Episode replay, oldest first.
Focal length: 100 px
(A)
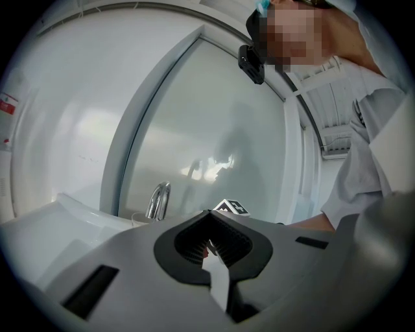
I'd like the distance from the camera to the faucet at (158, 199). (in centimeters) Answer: The faucet at (158, 199) sits about 19.9 cm away.
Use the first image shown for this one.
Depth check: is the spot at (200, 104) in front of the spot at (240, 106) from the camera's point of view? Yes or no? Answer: Yes
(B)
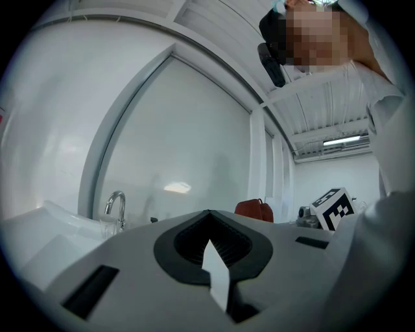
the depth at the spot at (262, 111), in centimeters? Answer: It's roughly 163.7 cm from the lens.
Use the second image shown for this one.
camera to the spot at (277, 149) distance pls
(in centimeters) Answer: Depth: 209.8 cm.
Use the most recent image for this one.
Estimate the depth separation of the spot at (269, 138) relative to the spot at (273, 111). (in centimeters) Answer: 49.9 cm more distance.
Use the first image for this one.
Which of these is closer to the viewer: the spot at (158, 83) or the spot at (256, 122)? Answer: The spot at (158, 83) sits closer.
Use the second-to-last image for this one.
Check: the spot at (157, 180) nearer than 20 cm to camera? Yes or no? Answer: No
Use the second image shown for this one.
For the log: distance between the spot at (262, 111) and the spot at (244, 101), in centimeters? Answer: Roughly 44.7 cm.
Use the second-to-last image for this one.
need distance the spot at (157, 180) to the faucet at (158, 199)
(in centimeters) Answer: It comes to 34.3 cm.
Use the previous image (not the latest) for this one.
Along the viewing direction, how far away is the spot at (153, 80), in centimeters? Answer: The depth is 43.3 cm.
